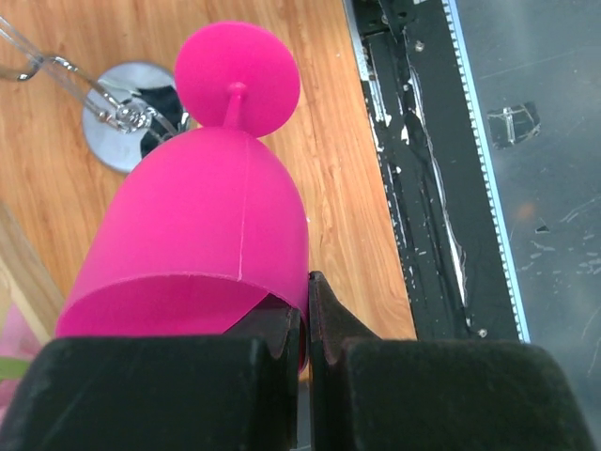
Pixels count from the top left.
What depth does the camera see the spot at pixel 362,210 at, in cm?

45.0 cm.

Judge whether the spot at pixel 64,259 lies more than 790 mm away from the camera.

No.

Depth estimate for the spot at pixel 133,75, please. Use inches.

17.7 in.

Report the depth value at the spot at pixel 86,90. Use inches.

18.7 in.

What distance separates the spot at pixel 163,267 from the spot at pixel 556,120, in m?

0.491 m.

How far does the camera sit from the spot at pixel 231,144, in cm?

13.2 cm.

